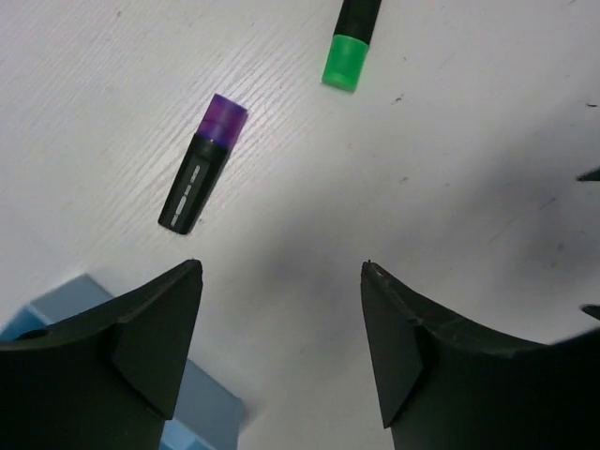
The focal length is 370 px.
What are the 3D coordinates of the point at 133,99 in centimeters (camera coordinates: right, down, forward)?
(-11.7, -9.4, 26.8)

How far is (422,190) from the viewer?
293mm

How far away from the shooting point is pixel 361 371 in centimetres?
31.2

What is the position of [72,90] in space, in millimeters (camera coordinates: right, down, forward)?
(-160, -100, 264)

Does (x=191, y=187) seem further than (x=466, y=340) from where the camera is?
Yes

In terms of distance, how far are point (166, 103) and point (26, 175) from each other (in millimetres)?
117

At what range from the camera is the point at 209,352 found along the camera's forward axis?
0.984 feet

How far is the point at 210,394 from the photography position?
28.5 cm

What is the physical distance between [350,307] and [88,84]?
0.262 m

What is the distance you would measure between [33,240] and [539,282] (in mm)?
412

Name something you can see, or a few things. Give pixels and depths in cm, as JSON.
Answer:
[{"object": "green highlighter", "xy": [349, 47], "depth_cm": 25.8}, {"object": "purple highlighter", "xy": [202, 164], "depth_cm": 26.4}, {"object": "light blue bin", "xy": [202, 412], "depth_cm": 25.8}]

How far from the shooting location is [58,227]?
27.7cm

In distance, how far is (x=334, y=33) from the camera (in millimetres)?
262

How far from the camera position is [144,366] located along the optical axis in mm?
96

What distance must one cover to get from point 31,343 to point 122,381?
0.082ft

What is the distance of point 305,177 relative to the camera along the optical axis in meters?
0.285

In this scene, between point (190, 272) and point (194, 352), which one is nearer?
point (190, 272)

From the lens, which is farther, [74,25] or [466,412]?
[74,25]
